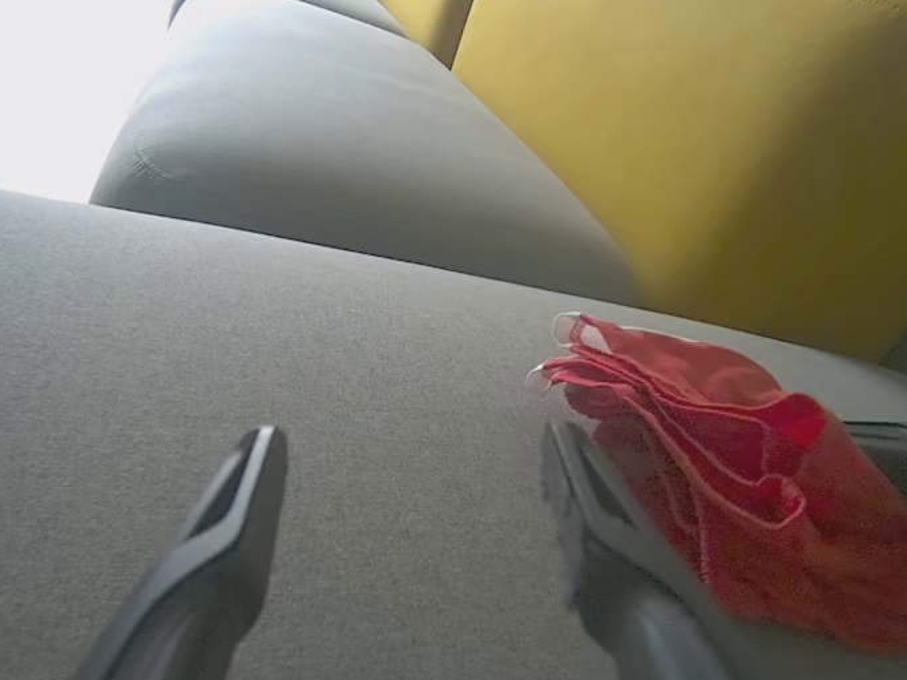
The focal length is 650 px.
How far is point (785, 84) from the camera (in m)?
0.64
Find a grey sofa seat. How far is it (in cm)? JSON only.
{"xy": [306, 135], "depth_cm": 65.4}
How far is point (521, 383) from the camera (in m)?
0.35
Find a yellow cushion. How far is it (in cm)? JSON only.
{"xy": [778, 111], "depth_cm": 64.2}
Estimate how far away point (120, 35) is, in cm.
214.8
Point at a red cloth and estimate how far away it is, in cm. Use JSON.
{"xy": [785, 516], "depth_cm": 25.2}
